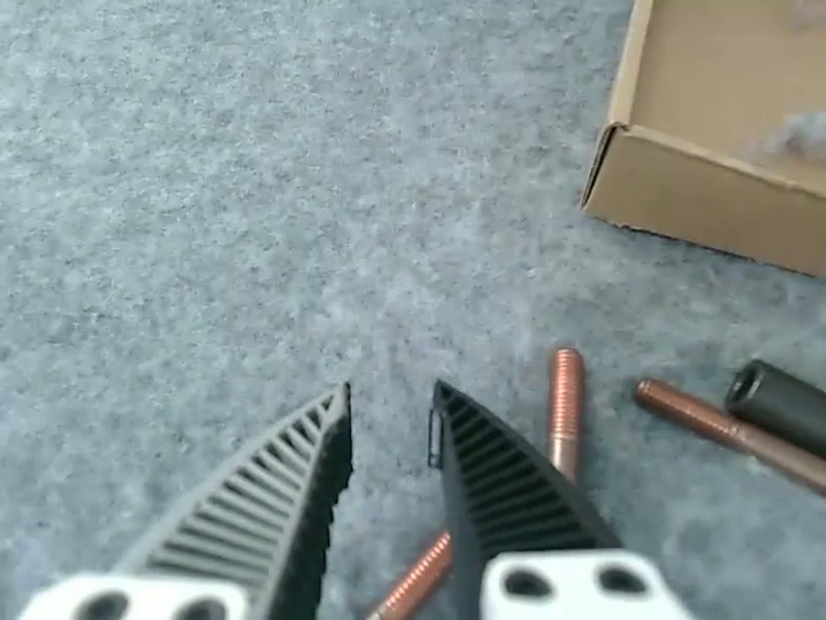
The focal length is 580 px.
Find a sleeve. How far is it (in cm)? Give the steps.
Position in the image: (781, 402)
Edge pixels: (772, 433), (799, 379)
Apparent size = sqrt((799 - 772)**2 + (433 - 379)**2) = 60 px
True size ~ 1.6 cm
Distance from the camera = focal length * true size / apparent size = 580 * 1.6 / 60 = 15.5 cm
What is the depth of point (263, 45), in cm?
23.4
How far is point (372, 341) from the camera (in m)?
0.179
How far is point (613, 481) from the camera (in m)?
0.162
